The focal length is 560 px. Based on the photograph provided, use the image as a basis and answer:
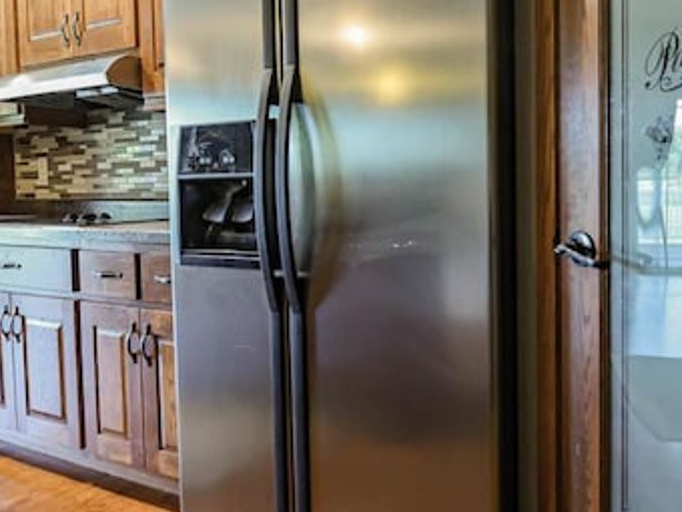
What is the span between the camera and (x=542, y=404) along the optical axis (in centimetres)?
122

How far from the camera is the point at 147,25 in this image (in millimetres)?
2239

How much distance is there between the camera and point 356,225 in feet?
4.31

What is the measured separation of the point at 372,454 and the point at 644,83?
1.02m

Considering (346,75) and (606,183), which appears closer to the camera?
(606,183)

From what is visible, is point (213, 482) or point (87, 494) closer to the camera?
point (213, 482)

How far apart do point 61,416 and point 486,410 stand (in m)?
1.77

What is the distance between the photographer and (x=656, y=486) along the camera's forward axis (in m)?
1.01

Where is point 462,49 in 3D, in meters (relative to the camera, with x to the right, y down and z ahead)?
(0.26, -0.44, 1.13)

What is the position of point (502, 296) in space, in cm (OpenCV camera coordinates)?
(36, 9, 120)

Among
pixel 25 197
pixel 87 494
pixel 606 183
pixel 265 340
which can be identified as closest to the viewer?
pixel 606 183

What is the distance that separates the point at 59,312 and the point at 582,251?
1935 millimetres

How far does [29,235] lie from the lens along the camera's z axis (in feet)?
7.42

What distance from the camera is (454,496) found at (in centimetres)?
127

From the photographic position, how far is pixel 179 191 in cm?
160

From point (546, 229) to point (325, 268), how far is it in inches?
20.8

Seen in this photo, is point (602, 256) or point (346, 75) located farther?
point (346, 75)

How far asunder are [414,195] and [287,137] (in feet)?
1.11

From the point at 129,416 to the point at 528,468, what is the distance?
1.40 meters

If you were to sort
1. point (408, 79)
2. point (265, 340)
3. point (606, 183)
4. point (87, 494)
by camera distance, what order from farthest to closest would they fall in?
1. point (87, 494)
2. point (265, 340)
3. point (408, 79)
4. point (606, 183)

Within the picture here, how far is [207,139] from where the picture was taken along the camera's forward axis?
5.04 feet

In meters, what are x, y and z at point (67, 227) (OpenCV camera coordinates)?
(-1.00, -0.11, 2.16)

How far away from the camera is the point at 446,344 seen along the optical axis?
4.06 ft
